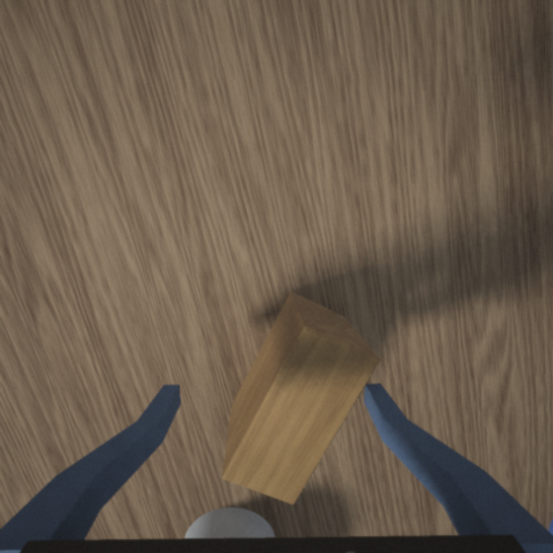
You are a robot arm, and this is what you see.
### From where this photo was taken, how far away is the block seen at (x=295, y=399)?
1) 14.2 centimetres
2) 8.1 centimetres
1)

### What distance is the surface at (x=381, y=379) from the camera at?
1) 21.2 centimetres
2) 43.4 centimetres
1)

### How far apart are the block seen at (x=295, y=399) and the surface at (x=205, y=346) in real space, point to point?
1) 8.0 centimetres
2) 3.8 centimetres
1)

